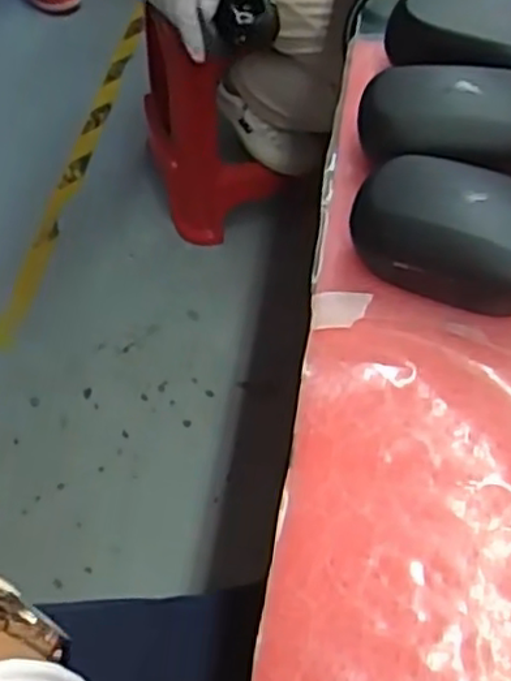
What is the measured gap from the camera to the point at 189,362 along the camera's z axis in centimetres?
120.1

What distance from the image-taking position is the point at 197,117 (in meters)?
1.277

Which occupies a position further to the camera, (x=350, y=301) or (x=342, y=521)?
(x=350, y=301)

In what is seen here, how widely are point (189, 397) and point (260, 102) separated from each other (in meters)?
0.439

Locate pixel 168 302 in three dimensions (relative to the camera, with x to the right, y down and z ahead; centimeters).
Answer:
(-13.8, -6.0, 129.3)

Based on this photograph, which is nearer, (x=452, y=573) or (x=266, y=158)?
(x=452, y=573)

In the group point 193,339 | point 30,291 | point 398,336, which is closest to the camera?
point 398,336

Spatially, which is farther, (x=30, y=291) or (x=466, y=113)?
(x=30, y=291)

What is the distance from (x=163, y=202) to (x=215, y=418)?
0.444 metres

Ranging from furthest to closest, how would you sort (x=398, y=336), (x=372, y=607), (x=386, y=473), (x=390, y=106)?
(x=390, y=106), (x=398, y=336), (x=386, y=473), (x=372, y=607)

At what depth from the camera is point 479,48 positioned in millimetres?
369

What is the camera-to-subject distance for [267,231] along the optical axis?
1321mm

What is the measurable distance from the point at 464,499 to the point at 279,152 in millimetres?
1046

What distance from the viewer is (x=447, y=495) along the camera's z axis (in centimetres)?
27.0

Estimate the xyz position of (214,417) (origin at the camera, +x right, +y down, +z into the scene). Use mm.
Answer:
(-58, 111, 1154)

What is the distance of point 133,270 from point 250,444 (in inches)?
16.35

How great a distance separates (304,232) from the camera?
1.286 meters

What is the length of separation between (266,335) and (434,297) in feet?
2.876

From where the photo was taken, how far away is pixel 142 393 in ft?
3.877

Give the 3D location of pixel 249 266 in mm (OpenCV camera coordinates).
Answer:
(-9, -120, 1311)

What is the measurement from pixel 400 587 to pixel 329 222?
0.575ft

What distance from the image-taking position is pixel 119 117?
161.4 centimetres

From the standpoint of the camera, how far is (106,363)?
1232 millimetres
